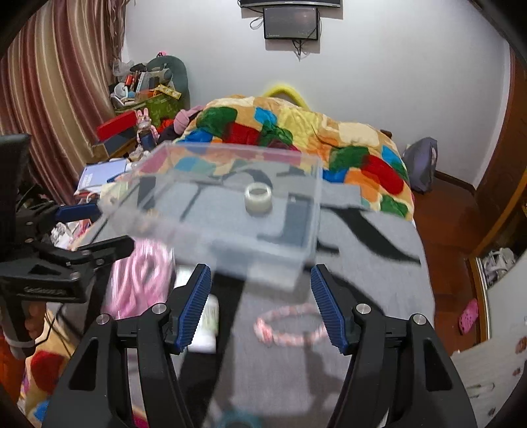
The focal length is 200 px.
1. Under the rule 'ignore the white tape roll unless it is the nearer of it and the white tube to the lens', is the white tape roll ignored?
Yes.
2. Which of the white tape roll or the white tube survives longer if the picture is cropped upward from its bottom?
The white tape roll.
